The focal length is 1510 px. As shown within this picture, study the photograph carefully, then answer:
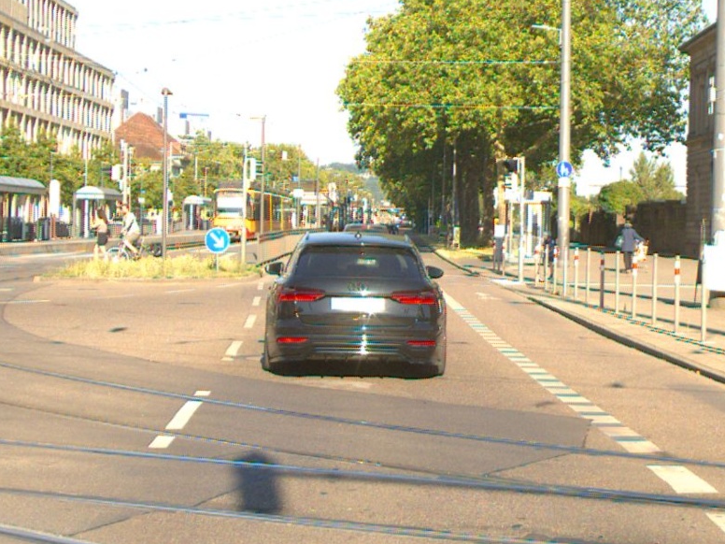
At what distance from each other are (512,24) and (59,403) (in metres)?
63.7

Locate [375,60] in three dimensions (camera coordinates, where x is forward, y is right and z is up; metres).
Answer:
(78.15, 0.66, 10.50)

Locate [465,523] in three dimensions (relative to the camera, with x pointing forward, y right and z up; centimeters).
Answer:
(774, 53, -122)

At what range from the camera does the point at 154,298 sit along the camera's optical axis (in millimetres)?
30376

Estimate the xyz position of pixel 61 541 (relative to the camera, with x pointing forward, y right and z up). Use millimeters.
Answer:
(7181, -1404, -1198)

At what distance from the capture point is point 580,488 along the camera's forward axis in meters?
8.80

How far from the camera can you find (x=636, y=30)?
72.8 m

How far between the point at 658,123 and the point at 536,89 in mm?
10784

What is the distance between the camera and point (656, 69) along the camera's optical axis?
76.7 metres

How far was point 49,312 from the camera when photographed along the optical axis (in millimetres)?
25443

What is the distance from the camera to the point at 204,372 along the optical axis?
15427mm

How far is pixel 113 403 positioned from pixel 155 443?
91.5 inches

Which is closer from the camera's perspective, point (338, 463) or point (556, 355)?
point (338, 463)

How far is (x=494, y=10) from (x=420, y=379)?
61.6 metres

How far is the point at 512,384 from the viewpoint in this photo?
1502cm

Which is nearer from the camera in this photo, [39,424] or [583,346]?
[39,424]

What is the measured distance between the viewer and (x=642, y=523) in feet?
25.3

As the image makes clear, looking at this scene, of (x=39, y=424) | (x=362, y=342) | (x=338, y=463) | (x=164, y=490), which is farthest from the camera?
(x=362, y=342)

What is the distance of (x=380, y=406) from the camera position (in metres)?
12.6

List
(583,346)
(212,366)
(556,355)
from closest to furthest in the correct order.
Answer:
(212,366) → (556,355) → (583,346)

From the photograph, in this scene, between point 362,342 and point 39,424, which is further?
point 362,342

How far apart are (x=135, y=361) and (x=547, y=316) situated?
12.7 m

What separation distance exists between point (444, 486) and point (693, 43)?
62975mm
